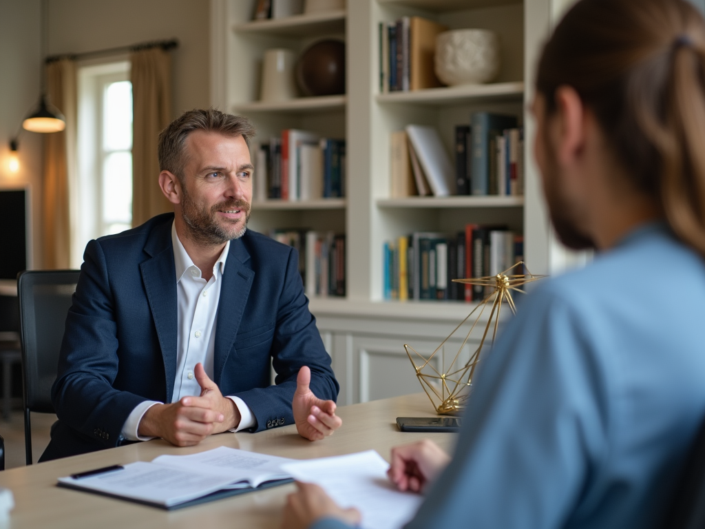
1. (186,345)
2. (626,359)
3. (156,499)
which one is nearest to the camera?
(626,359)

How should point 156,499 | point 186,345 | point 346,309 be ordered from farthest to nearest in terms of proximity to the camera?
1. point 346,309
2. point 186,345
3. point 156,499

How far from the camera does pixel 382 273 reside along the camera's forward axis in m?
3.46

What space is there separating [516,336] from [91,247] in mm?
1555

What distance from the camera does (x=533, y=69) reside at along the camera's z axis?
819 millimetres

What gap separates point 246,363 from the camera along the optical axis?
201cm

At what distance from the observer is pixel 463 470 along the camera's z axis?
64 centimetres

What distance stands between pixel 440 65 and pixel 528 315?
2736mm

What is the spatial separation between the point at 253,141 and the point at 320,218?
0.50m

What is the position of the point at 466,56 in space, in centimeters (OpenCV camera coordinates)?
(45, -82, 316)

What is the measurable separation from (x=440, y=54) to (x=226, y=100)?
112 cm

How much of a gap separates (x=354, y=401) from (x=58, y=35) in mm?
3797

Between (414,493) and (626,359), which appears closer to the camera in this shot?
(626,359)

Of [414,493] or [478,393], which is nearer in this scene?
[478,393]

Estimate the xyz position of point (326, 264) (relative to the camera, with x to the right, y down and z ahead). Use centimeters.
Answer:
(-12, 0, 364)

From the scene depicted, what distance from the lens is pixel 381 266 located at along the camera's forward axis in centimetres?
345

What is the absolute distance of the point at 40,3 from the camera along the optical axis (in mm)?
5793

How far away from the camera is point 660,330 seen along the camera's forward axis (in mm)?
648

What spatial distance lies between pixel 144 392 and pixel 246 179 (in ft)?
2.07

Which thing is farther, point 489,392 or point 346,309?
point 346,309

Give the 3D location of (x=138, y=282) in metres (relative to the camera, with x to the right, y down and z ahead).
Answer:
(-0.52, 0.04, 1.95)

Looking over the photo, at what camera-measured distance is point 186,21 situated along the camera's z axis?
489 centimetres

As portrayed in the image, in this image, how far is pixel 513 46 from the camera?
133 inches
